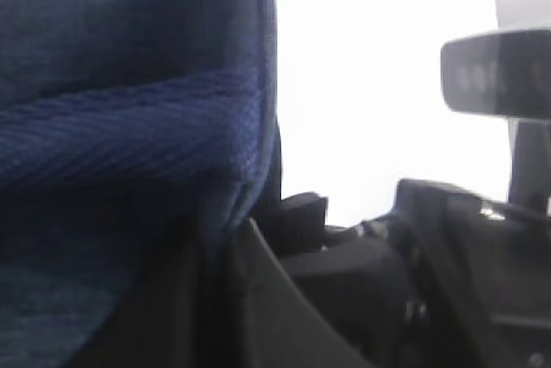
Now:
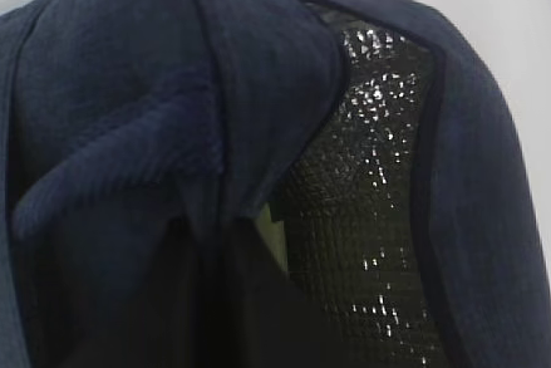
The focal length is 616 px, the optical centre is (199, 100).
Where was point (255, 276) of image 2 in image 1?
on the gripper
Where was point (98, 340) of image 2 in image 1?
on the gripper
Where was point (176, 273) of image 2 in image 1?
on the gripper
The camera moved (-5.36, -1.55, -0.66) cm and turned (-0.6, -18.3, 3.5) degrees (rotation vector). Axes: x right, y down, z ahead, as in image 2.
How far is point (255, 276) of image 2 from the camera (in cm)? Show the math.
Same point in image 1: it moves with the camera, so can't triangulate
Estimated depth: about 9.3 cm
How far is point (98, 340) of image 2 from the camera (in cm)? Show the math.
Same point in image 1: it moves with the camera, so can't triangulate
Estimated depth: about 7.7 cm
